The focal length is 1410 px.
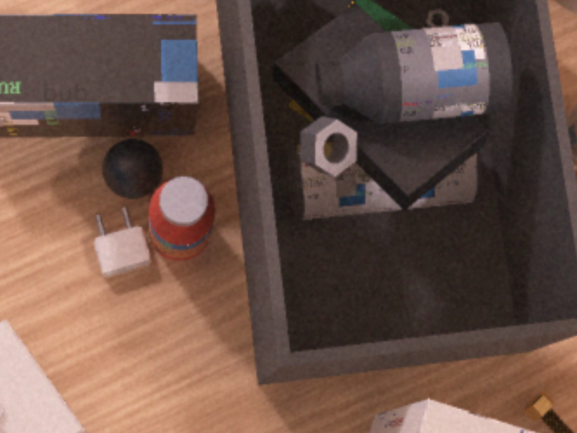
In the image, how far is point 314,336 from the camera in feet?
3.322

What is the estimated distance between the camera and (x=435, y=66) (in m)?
0.874

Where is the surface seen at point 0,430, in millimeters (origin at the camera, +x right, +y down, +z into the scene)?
(-188, 140, 952)

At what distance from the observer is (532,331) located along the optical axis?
0.857m

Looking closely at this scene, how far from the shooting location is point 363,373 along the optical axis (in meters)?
1.014

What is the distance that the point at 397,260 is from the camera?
1.028 metres

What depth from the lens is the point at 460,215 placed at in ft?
3.408

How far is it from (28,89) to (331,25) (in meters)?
0.205

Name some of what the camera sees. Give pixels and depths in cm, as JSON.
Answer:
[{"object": "box", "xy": [77, 75], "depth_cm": 93.8}, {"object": "charger", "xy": [122, 248], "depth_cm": 99.7}, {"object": "ball", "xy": [132, 168], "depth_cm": 98.2}]

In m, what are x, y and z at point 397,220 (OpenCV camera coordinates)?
(0.080, 0.003, 1.034)

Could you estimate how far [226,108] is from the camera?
104.0 centimetres

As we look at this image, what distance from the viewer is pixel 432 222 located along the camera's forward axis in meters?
1.036
